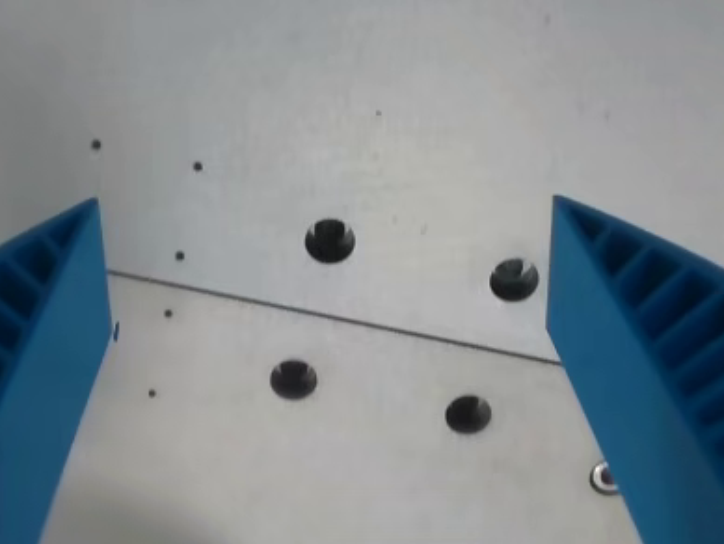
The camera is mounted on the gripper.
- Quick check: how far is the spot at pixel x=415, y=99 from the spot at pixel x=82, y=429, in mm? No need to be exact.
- 186 mm
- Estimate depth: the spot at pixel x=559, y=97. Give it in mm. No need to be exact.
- 385 mm
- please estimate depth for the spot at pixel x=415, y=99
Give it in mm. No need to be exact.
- 384 mm
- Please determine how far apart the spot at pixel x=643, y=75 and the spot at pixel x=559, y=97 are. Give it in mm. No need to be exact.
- 29 mm
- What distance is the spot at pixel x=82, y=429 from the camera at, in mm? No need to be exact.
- 443 mm
